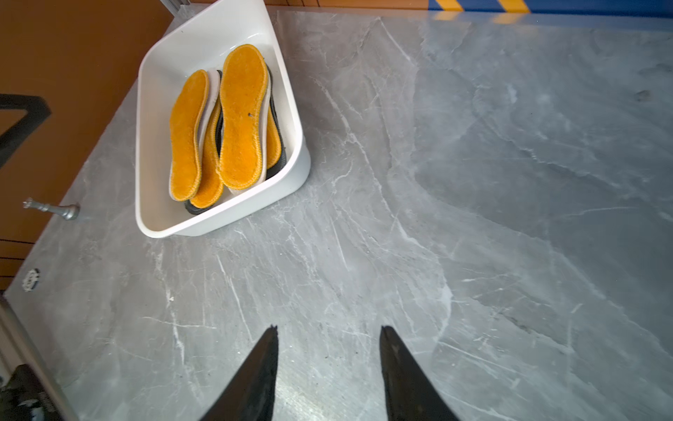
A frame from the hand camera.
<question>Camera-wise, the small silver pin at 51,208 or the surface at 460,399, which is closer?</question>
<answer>surface at 460,399</answer>
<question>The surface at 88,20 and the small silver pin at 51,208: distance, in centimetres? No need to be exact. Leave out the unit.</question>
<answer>36</answer>
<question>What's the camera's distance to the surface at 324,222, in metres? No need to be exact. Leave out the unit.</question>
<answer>0.31</answer>
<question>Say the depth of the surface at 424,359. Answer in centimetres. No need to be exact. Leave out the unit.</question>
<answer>24</answer>
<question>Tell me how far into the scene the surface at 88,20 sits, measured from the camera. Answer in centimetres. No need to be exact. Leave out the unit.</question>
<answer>48</answer>
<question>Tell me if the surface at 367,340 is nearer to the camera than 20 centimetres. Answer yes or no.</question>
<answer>No</answer>
